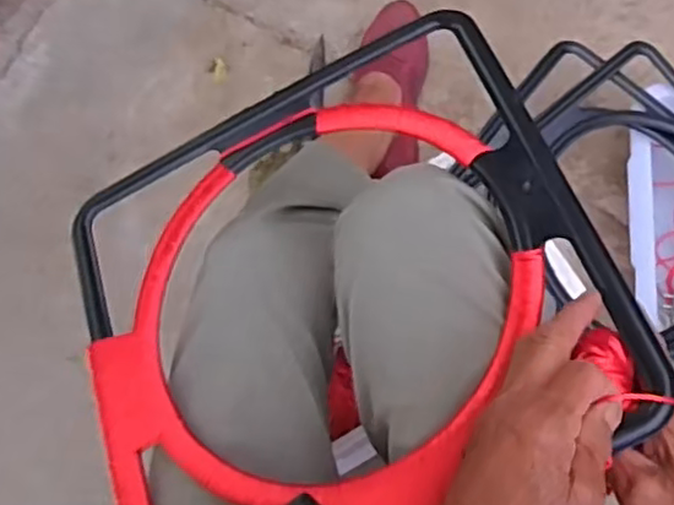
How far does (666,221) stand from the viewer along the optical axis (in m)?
0.865

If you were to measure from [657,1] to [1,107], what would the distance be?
861 millimetres

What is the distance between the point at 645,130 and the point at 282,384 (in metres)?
0.530

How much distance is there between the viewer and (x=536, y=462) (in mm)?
327

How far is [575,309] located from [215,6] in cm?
79.4

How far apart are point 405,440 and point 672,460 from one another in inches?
5.91

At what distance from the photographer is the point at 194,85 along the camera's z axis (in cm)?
103.0

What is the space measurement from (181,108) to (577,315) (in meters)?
0.749

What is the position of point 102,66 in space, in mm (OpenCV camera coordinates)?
(-295, -236, 1049)

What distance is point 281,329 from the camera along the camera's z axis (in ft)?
1.663

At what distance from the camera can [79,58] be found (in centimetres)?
105.5

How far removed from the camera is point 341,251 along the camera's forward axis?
0.481 metres

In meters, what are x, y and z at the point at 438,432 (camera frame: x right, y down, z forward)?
(0.059, 0.101, 0.413)

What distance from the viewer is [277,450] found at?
484 millimetres

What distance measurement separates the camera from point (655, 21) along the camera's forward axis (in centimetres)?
93.8

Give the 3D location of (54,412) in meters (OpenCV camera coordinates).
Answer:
(-0.351, 0.208, 1.000)

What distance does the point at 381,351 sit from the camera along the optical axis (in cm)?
44.4

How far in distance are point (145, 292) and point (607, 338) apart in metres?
0.304
